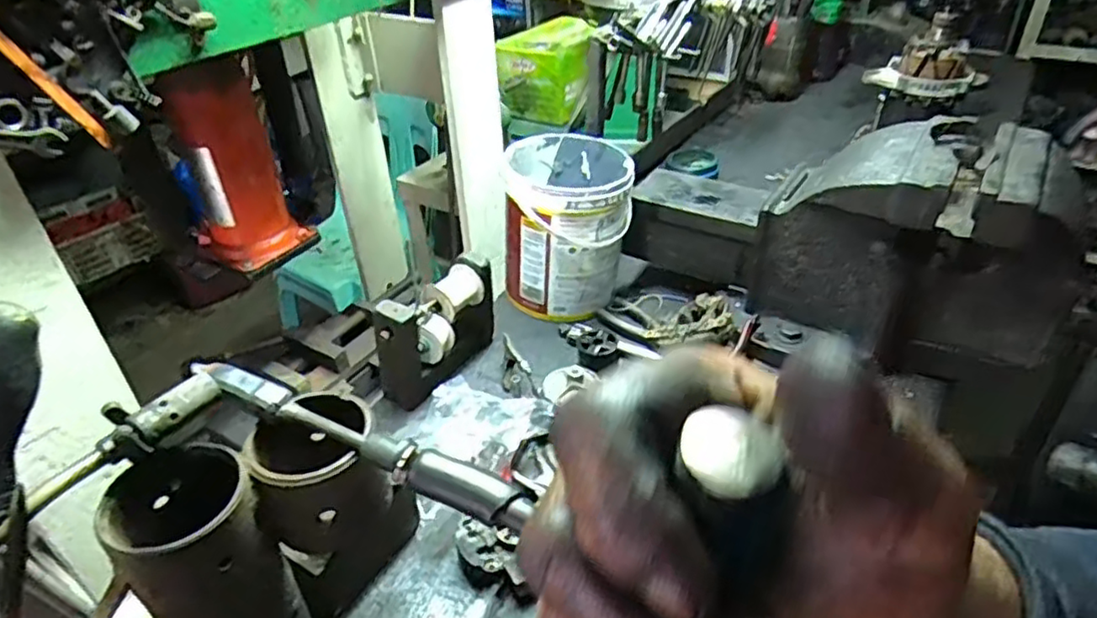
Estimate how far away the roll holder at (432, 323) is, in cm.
81.1
